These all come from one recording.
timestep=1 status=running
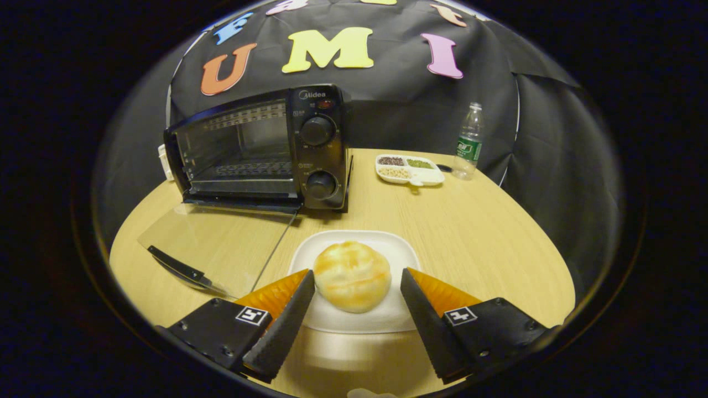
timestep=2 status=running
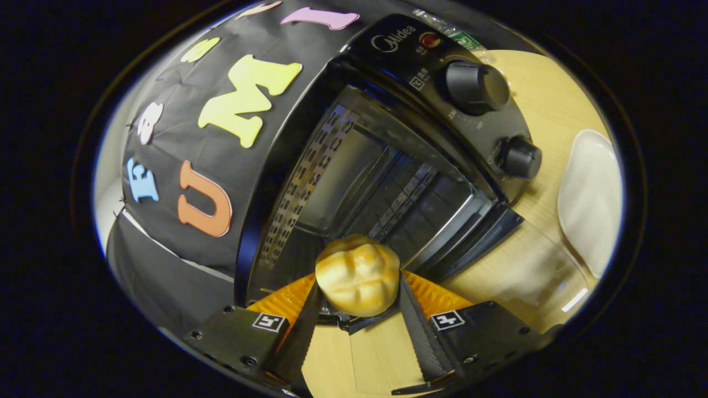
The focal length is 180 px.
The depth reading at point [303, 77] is 382 mm.
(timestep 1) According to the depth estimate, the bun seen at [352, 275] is 132 mm from the camera.
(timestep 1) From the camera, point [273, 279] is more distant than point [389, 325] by 43 mm.
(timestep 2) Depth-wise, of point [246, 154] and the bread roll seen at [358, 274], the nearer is the bread roll seen at [358, 274].
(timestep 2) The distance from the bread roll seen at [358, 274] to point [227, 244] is 756 mm.
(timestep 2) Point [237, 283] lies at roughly 112 mm from the camera.
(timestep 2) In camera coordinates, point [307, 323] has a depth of 77 mm.
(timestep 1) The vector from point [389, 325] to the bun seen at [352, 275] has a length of 72 mm.
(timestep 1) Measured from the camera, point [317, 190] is 223 mm away.
